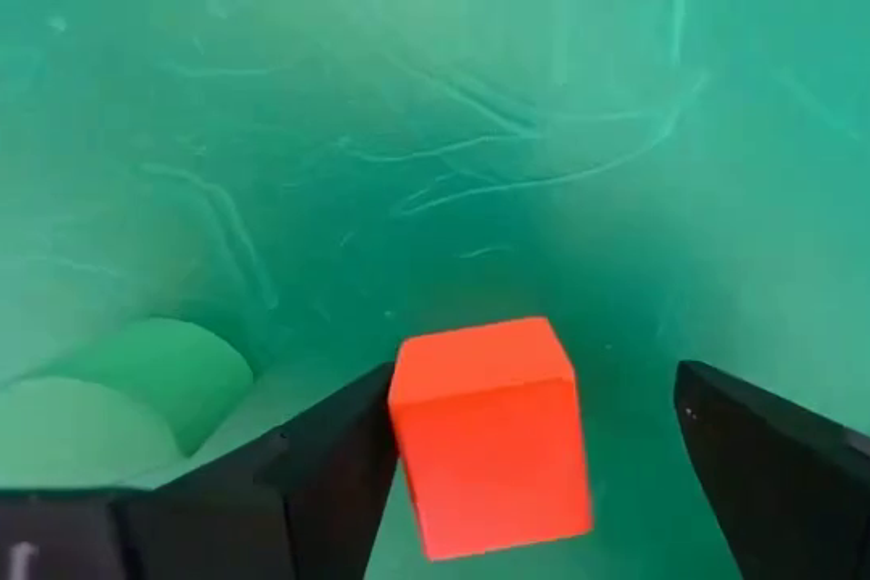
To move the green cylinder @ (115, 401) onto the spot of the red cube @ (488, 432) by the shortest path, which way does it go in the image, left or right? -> right
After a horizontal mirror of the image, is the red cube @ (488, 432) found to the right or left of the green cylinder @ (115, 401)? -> left
